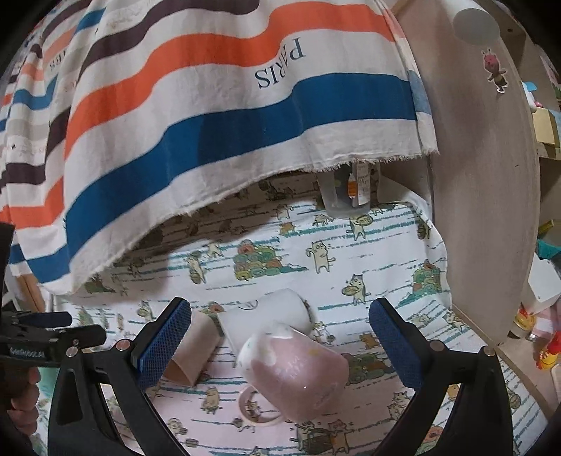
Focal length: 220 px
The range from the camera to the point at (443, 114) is 0.197 m.
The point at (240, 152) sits 0.273 m from the camera.
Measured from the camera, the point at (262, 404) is 0.193 m away.
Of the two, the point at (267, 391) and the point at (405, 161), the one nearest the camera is the point at (267, 391).
